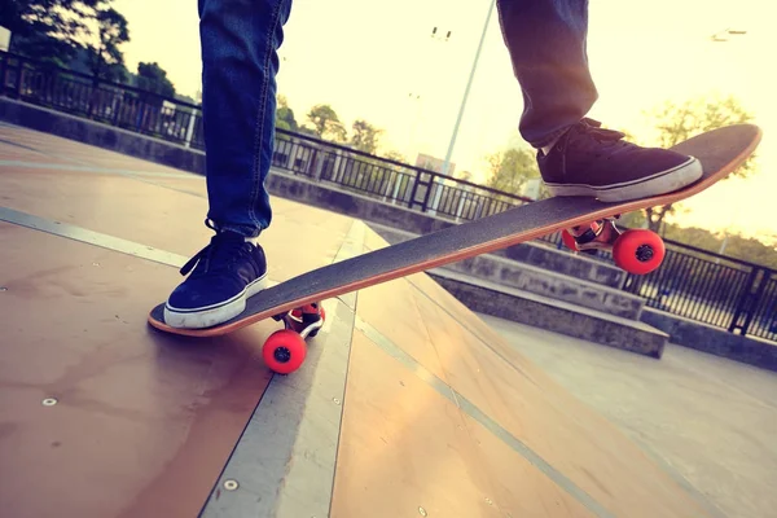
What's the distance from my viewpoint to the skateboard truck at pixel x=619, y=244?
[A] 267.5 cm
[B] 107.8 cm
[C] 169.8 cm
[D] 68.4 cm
[D] 68.4 cm
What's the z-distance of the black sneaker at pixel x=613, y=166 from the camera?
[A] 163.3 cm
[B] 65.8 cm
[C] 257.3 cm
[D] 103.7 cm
[B] 65.8 cm
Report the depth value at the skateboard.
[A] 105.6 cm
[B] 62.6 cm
[B] 62.6 cm
